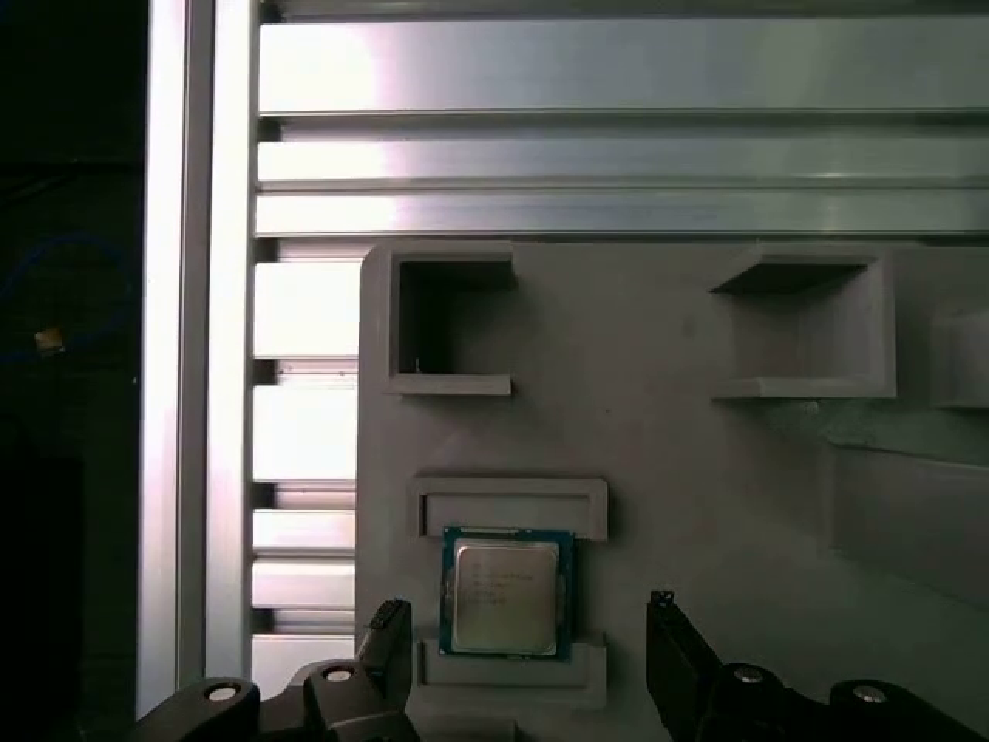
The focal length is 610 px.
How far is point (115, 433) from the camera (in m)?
1.061
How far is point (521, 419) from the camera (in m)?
0.188
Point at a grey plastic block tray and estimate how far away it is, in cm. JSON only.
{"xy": [572, 506], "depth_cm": 17.7}
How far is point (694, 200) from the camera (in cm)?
19.6
